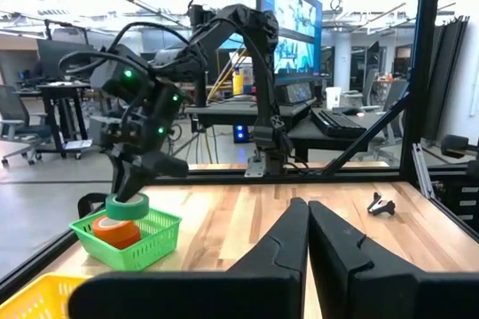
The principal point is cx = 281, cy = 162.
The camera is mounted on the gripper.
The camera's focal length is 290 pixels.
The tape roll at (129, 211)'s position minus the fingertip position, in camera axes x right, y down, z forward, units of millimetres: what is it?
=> (-250, 59, 343)
